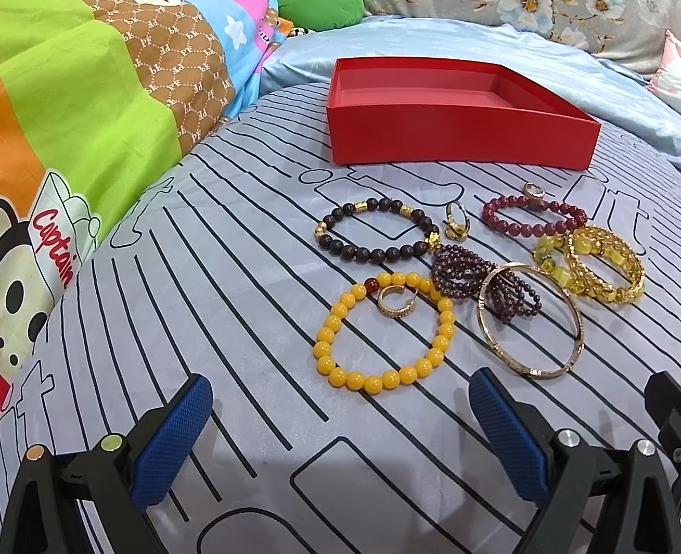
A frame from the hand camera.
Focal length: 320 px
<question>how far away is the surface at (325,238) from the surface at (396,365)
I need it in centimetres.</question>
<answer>about 8.2 centimetres</answer>
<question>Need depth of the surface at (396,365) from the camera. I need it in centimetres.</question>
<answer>about 13.2 centimetres</answer>
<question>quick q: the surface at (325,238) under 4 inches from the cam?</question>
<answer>no</answer>
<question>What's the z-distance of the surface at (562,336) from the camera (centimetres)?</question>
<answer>about 12.9 centimetres</answer>
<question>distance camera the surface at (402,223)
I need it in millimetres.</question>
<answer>about 191 millimetres</answer>
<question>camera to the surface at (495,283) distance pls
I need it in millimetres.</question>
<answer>about 141 millimetres</answer>
